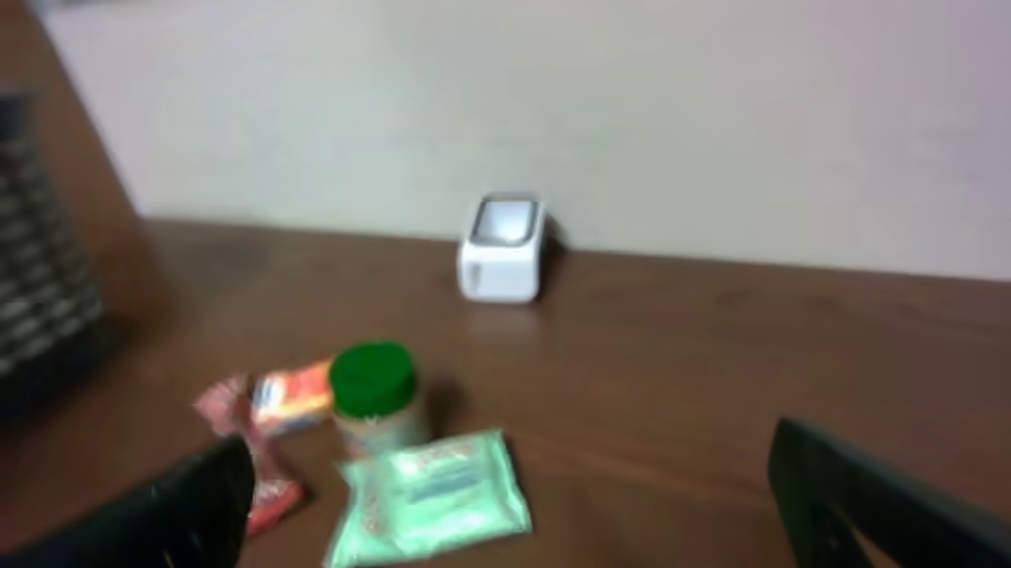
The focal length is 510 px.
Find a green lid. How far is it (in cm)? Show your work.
Location: (373, 385)
Endpoints: (332, 388), (413, 372)
Span in the image = sqrt((413 - 332)^2 + (388 - 372)^2) = 83 px
Physical span ≈ 5.6 cm
Depth = focal length * physical span / span in the image = 510 * 5.6 / 83 = 34.4 cm
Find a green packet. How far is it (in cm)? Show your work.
Location: (436, 497)
Endpoints: (341, 520), (515, 480)
Span in the image = sqrt((515 - 341)^2 + (520 - 480)^2) = 179 px
Physical span ≈ 11.5 cm
Depth = focal length * physical span / span in the image = 510 * 11.5 / 179 = 32.8 cm
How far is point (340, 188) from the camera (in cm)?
75.6
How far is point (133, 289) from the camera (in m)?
0.67
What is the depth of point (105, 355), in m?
0.55
